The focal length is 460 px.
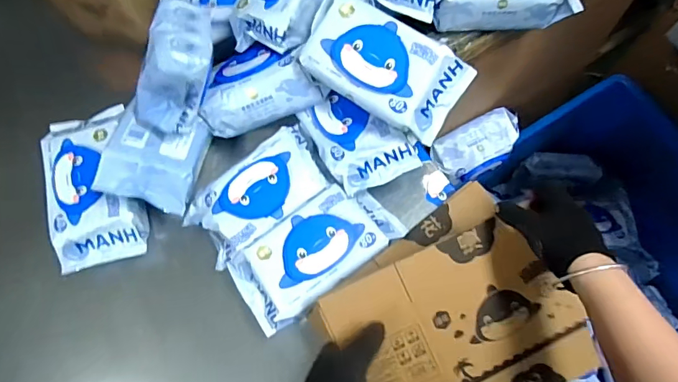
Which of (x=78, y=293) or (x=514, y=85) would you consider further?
(x=514, y=85)

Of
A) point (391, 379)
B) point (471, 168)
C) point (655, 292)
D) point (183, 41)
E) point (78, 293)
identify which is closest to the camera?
point (391, 379)

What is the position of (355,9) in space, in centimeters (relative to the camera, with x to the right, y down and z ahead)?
(2.0, -22.2, 56.0)

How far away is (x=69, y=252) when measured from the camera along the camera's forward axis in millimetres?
609

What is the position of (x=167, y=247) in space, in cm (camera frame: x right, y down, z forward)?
(-26.0, 8.5, 69.5)

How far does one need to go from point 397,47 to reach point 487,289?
1.006 ft

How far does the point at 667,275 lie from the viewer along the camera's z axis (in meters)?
1.25

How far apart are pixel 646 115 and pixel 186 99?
1.07 meters

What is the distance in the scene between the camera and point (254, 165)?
2.006ft

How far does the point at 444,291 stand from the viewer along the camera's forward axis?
528 millimetres

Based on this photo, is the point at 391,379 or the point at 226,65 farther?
the point at 226,65

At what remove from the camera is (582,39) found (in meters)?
0.96

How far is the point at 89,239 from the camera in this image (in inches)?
24.15

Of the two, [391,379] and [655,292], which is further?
[655,292]

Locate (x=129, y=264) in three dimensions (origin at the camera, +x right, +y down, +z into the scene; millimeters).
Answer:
(-304, 107, 666)

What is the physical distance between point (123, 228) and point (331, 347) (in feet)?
1.06

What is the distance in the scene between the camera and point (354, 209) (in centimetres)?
59.6

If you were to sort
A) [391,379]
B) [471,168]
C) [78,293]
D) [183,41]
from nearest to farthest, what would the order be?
[391,379] < [183,41] < [78,293] < [471,168]

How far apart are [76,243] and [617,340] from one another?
630 millimetres

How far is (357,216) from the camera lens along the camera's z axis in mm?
592

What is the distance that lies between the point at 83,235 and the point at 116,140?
13.7 cm

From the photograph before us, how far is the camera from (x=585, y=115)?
47.99 inches

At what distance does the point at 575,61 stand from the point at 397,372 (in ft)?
2.78
